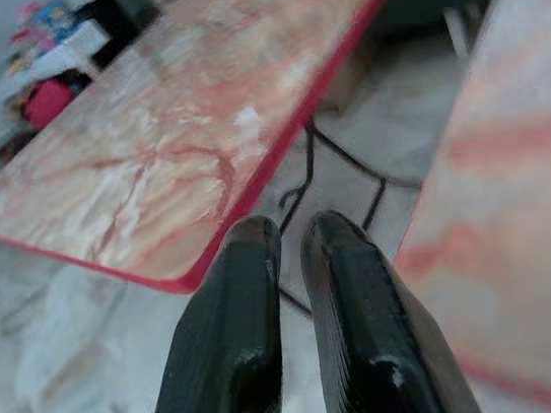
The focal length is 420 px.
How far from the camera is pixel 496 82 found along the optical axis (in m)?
0.251

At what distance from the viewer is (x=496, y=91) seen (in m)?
0.245

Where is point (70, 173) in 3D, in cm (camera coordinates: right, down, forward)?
(-28.2, -4.6, 55.9)

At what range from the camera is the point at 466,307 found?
164 mm

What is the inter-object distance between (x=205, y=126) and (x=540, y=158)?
0.311 m

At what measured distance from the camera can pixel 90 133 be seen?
66.0cm

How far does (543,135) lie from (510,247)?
2.77 inches

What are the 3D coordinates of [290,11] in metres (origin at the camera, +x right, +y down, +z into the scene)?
(0.021, -0.270, 0.572)

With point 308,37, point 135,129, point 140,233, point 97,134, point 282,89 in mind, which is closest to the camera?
point 140,233

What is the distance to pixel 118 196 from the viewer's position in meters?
0.417

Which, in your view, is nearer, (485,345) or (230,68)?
(485,345)

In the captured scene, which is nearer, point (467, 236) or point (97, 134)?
point (467, 236)

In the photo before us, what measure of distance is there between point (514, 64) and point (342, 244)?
0.239 meters

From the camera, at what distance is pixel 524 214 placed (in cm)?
18.1

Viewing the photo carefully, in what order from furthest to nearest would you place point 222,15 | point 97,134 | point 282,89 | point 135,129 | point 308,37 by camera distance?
point 222,15
point 97,134
point 135,129
point 308,37
point 282,89

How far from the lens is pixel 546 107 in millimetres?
218

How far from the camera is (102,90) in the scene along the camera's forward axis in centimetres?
87.2

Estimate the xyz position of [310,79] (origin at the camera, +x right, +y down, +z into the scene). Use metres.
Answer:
(0.032, -0.118, 0.386)

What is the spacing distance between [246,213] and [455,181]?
152 millimetres

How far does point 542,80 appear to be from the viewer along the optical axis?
0.766ft

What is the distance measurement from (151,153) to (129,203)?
3.24 inches

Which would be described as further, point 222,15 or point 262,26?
point 222,15

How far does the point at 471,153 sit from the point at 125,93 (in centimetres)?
66.6
